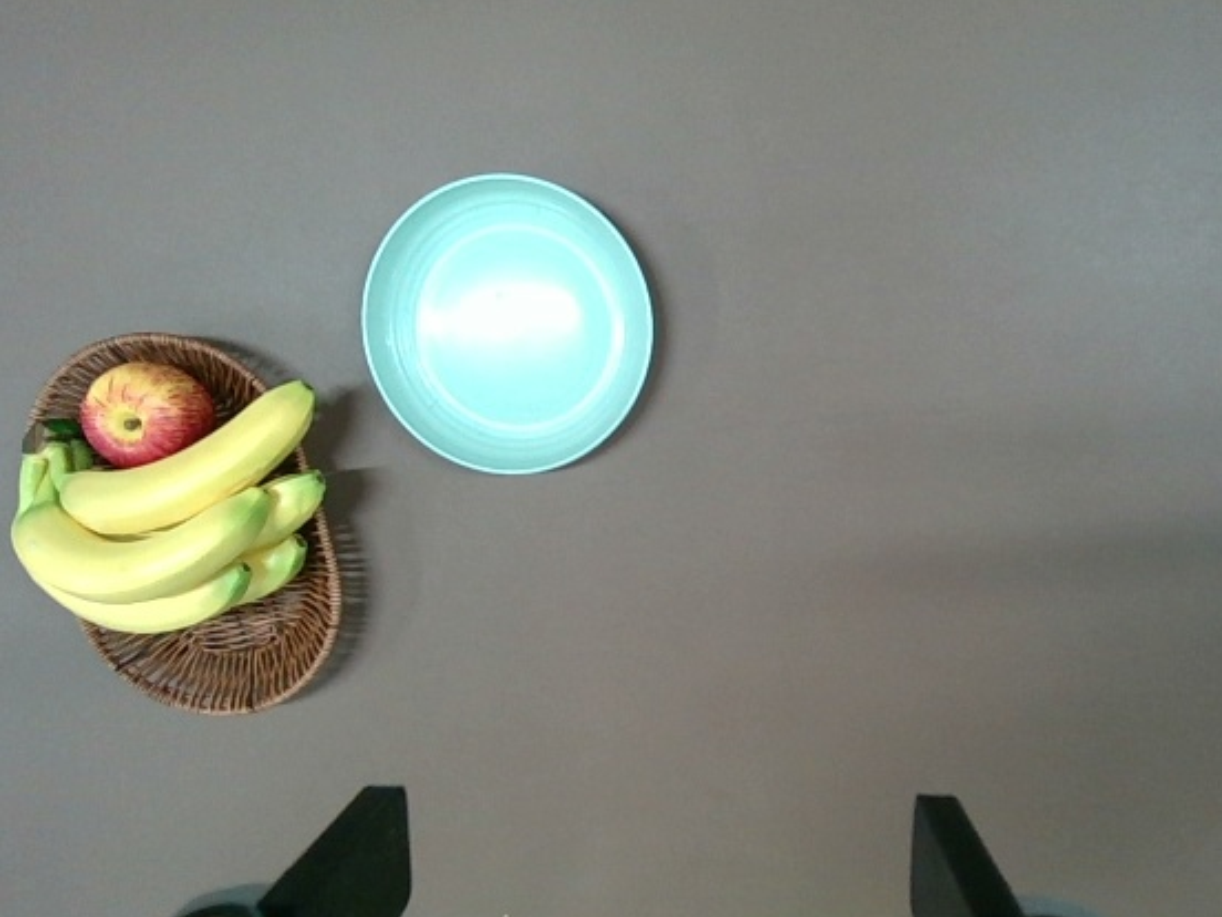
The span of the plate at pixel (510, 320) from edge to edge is 19.5cm.
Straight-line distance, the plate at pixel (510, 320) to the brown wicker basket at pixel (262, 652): 31.7cm.
